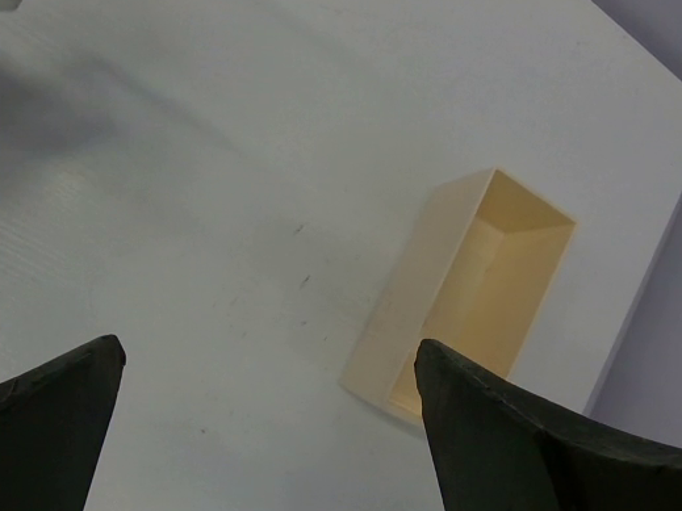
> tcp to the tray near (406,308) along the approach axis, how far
12.4 cm
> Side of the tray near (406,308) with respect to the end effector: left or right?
right
